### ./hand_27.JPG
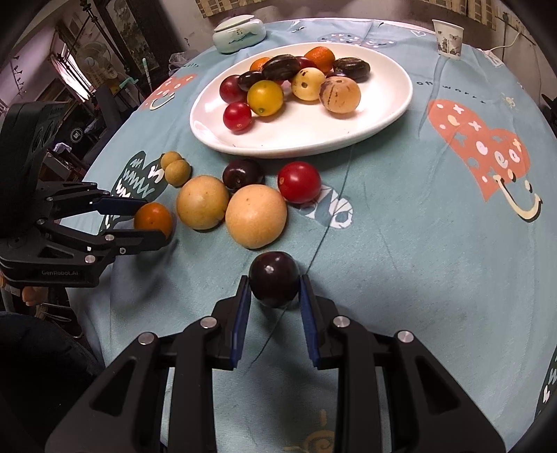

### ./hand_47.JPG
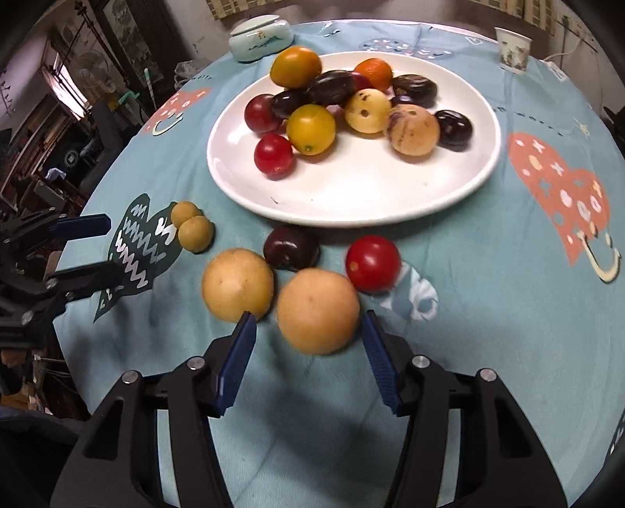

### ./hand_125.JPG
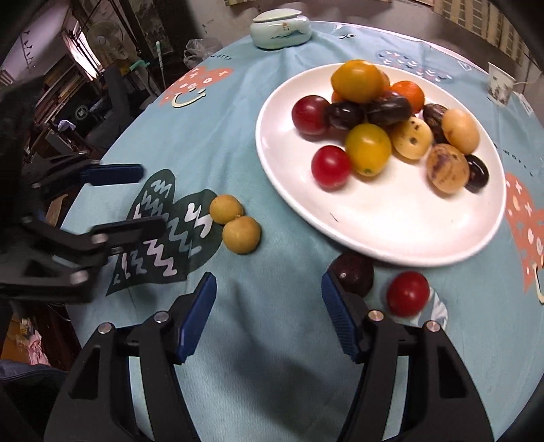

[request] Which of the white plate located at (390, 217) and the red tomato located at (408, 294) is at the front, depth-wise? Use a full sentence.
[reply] In the comparison between the white plate located at (390, 217) and the red tomato located at (408, 294), the closer to the camera is the red tomato.
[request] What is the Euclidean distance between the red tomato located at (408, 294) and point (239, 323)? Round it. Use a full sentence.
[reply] The 3D distance between the red tomato located at (408, 294) and point (239, 323) comes to 11cm.
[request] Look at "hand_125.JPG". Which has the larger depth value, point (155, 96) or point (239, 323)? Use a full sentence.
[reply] Comparing point (155, 96) with point (239, 323), the object at greater depth is point (155, 96).
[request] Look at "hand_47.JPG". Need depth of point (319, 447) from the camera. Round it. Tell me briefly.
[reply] The distance between the lens and point (319, 447) is 10cm.
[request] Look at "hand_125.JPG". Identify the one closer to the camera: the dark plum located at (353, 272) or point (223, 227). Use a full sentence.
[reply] Between point (223, 227) and the dark plum located at (353, 272), the nearer to the camera turns out to be the dark plum located at (353, 272).
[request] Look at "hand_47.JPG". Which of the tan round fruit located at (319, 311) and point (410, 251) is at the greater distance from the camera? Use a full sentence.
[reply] Between the tan round fruit located at (319, 311) and point (410, 251), the greater distance from the camera belongs to point (410, 251).
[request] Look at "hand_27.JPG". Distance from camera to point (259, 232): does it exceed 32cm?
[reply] Nope
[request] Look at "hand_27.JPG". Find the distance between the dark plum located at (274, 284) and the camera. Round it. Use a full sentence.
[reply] Along the camera's viewing axis, the dark plum located at (274, 284) is 10cm out.
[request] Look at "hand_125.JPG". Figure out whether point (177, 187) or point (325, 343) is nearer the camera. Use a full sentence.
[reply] For point (325, 343) versus point (177, 187), closer to the camera is point (325, 343).
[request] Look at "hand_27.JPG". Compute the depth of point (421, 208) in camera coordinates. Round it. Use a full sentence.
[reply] Seen from the camera, point (421, 208) lies at a depth of 13cm.
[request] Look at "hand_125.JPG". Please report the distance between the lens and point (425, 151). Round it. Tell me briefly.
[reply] The camera sees point (425, 151) at a depth of 13cm.
